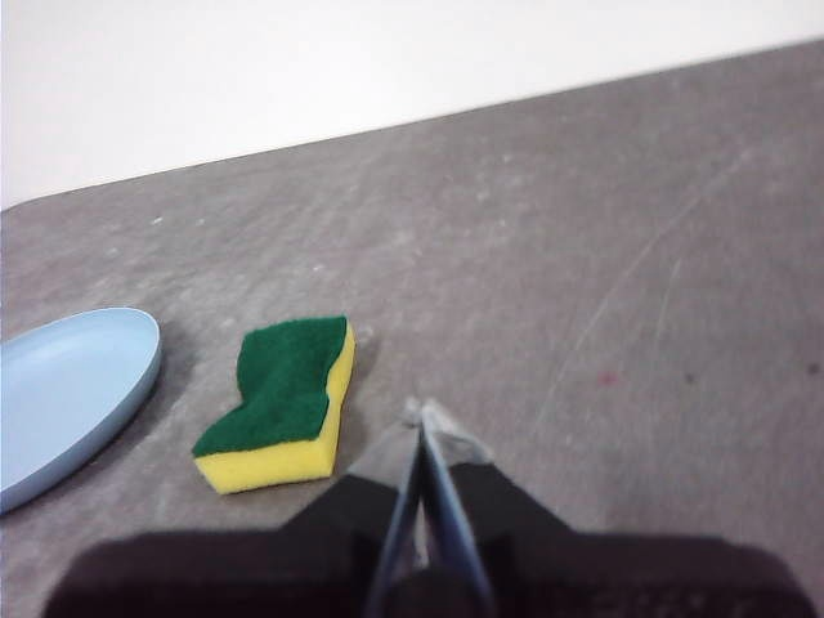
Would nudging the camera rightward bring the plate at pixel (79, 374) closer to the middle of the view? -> no
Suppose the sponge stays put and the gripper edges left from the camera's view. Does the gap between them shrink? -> yes
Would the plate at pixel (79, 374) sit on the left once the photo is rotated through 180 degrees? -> no
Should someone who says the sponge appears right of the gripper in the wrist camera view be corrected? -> yes
